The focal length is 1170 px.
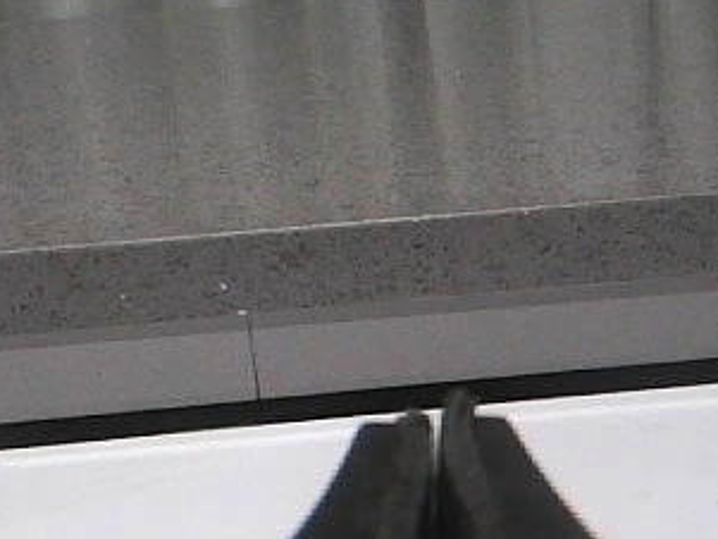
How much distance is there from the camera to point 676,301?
20.92 inches

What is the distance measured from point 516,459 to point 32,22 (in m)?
1.070

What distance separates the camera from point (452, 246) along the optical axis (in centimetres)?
51.4

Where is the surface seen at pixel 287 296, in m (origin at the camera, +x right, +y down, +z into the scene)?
(-0.032, 0.012, 0.526)

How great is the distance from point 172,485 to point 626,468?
193 mm

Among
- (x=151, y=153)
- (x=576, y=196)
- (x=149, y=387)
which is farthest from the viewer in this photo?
(x=151, y=153)

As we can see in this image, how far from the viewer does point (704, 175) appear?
0.522 metres

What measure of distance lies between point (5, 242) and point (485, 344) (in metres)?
0.221

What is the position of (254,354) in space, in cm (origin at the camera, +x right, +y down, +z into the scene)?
(-4.8, 3.9, 54.9)

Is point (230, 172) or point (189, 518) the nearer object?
point (189, 518)

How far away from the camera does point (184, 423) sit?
564mm

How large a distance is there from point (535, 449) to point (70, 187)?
27.0 centimetres

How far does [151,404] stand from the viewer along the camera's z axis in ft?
1.838

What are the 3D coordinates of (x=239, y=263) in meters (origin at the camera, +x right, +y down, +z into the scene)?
(-0.052, -0.003, 0.519)

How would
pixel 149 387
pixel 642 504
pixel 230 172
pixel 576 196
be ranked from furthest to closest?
pixel 230 172 → pixel 149 387 → pixel 576 196 → pixel 642 504

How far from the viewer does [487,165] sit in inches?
22.48

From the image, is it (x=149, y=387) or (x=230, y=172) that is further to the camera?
(x=230, y=172)

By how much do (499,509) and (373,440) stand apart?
21mm

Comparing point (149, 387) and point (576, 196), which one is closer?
point (576, 196)

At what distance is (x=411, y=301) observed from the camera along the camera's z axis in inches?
20.75

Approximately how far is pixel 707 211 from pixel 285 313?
7.62 inches

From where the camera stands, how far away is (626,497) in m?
0.469

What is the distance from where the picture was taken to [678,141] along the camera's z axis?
57.6 cm
